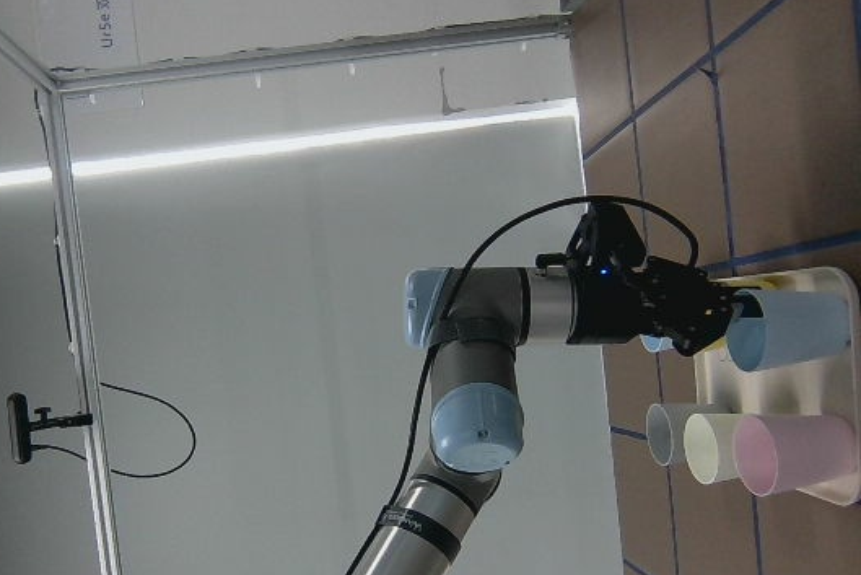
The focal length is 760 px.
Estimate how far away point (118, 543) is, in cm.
142.9
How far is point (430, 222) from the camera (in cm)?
180.0
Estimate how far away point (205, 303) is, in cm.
181.9
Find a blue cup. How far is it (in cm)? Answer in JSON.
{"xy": [783, 328], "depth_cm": 65.9}
